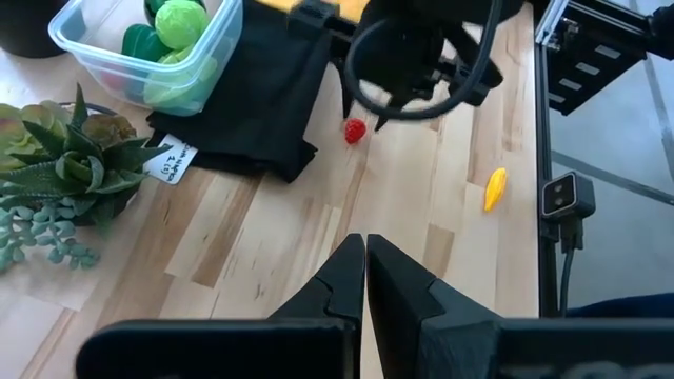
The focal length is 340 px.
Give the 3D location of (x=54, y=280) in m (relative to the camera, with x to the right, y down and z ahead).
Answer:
(-0.229, 0.071, 0.272)

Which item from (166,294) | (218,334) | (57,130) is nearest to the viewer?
(218,334)

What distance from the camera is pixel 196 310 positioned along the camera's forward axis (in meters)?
0.285

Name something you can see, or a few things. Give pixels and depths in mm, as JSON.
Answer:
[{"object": "black cloth", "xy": [253, 95], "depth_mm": 381}]

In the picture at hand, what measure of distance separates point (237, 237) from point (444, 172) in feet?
0.801

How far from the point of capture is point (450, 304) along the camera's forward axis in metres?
0.063

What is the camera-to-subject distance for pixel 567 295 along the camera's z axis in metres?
0.356

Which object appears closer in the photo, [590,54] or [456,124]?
[456,124]

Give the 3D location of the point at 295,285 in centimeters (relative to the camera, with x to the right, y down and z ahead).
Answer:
(-4.0, 8.5, 31.2)

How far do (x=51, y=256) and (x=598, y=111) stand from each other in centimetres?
239.1

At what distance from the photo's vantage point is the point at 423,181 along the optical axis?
1.280 ft

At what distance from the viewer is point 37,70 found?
1.135ft

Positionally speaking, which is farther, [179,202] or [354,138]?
[354,138]

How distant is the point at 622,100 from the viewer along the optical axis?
1.978 m

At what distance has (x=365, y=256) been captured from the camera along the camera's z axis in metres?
0.089

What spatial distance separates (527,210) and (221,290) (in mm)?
350

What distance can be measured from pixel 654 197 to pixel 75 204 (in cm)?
227.7

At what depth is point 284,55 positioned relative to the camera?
0.413 m
